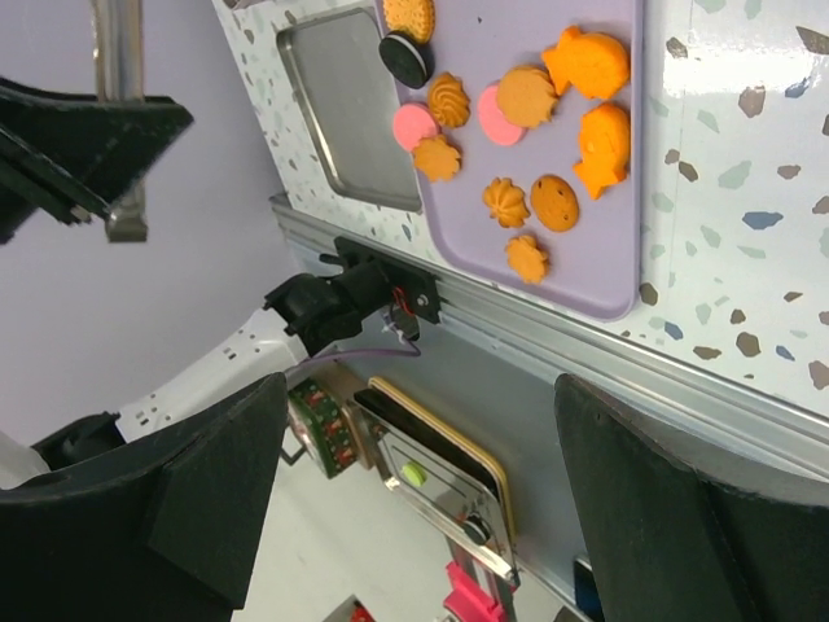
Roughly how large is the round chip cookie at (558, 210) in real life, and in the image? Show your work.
Actual size ≈ 4.4 cm
Edges: (541, 177), (568, 230)
Size in pixels = sqrt((568 - 541)^2 + (230 - 177)^2) = 59 px
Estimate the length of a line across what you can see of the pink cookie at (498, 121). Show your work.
Actual size ≈ 4.3 cm
Edges: (481, 94), (513, 144)
Size in pixels = sqrt((513 - 481)^2 + (144 - 94)^2) = 59 px
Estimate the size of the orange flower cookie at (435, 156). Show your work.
Actual size ≈ 4.0 cm
Edges: (420, 141), (454, 175)
Size in pixels = sqrt((454 - 420)^2 + (175 - 141)^2) = 48 px
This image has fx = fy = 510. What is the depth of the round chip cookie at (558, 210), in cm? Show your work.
Depth = focal length * actual size / size in pixels = 510 * 4.4 / 59 = 38.0 cm
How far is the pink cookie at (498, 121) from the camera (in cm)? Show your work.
Depth = focal length * actual size / size in pixels = 510 * 4.3 / 59 = 37.2 cm
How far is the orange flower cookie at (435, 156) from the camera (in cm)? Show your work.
Depth = focal length * actual size / size in pixels = 510 * 4.0 / 48 = 42.5 cm
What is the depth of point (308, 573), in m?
2.429
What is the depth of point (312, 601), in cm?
233.7
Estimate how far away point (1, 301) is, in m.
0.631
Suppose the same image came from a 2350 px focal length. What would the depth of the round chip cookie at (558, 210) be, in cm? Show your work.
Depth = focal length * actual size / size in pixels = 2350 * 4.4 / 59 = 175.3 cm
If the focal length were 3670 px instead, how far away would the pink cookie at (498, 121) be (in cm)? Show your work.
Depth = focal length * actual size / size in pixels = 3670 * 4.3 / 59 = 267.5 cm
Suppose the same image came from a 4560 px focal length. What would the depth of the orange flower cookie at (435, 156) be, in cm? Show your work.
Depth = focal length * actual size / size in pixels = 4560 * 4.0 / 48 = 380.0 cm
